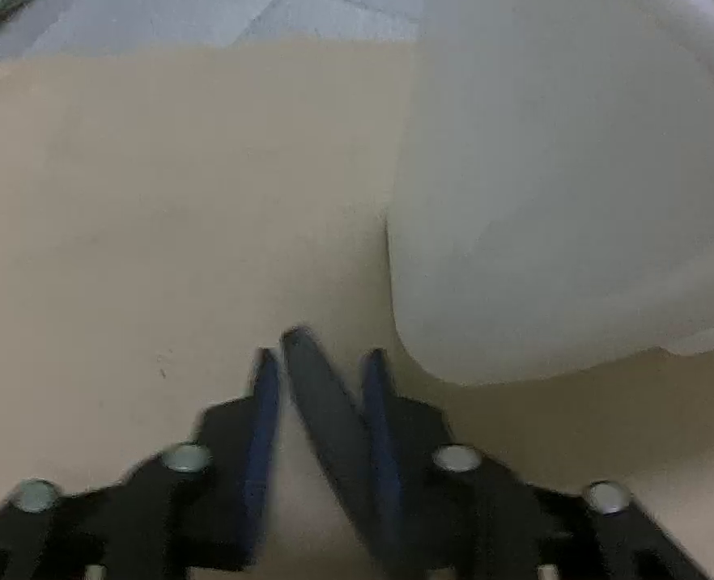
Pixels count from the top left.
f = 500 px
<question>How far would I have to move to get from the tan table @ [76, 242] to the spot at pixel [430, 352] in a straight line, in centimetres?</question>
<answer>The distance is about 12.0 cm.</answer>
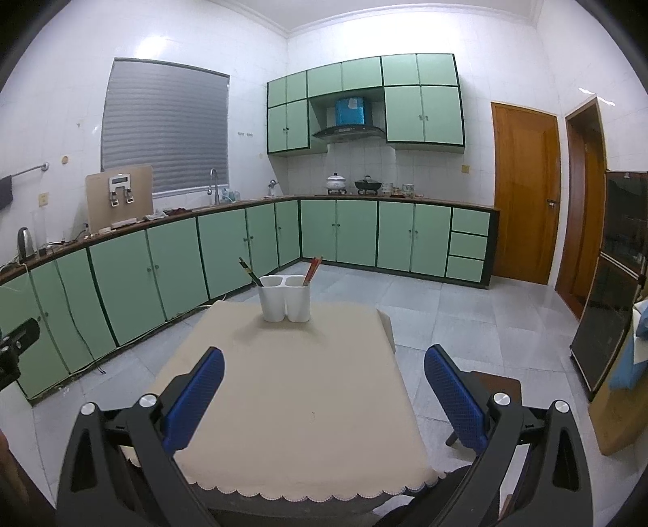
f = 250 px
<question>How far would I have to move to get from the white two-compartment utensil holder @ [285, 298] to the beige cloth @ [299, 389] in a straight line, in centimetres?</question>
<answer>The distance is about 29.2 cm.</answer>
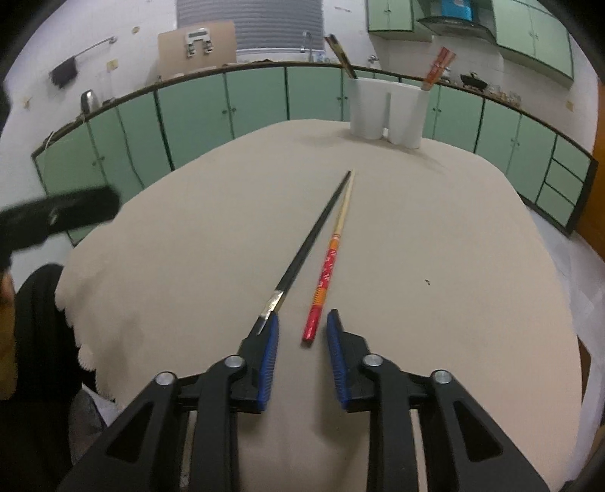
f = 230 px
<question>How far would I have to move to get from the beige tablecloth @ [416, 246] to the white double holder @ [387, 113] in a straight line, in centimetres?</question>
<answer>The distance is about 32.6 cm.</answer>
